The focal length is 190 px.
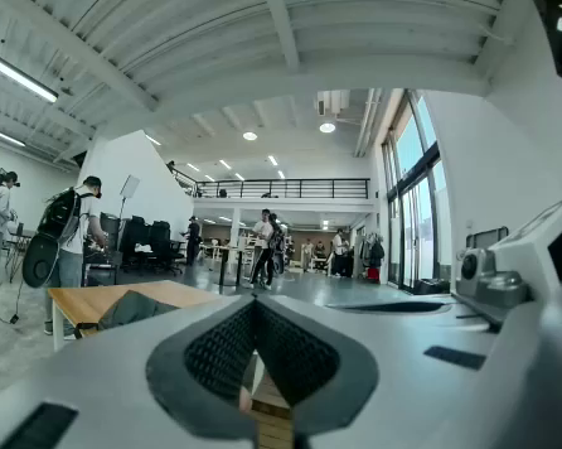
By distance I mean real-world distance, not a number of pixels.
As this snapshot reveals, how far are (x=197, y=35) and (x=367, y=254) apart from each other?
6242 millimetres

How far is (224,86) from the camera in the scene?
168.5cm

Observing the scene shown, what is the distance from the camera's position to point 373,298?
3.636 m

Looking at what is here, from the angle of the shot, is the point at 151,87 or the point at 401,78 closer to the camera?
the point at 401,78

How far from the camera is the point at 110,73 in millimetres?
1189

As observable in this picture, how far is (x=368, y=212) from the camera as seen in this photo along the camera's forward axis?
20.508 feet

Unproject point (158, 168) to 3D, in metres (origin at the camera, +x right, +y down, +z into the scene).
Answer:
(-3.233, -1.440, 4.206)

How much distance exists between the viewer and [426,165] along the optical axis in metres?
3.226

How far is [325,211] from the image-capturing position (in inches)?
251.15

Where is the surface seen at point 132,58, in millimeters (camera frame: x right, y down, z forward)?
(-1573, -1795, 1202)

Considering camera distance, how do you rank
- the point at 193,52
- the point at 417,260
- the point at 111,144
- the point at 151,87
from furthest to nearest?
the point at 417,260
the point at 111,144
the point at 151,87
the point at 193,52

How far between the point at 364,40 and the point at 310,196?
537.2 cm

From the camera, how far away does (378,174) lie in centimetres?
572.8

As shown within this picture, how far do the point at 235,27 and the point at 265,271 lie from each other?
3.991m

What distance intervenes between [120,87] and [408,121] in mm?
5701

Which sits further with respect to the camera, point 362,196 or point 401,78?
point 362,196

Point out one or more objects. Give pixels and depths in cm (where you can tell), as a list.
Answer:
- table (83,304)
- bag (135,309): 64.7 cm

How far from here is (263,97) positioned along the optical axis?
172.6 centimetres
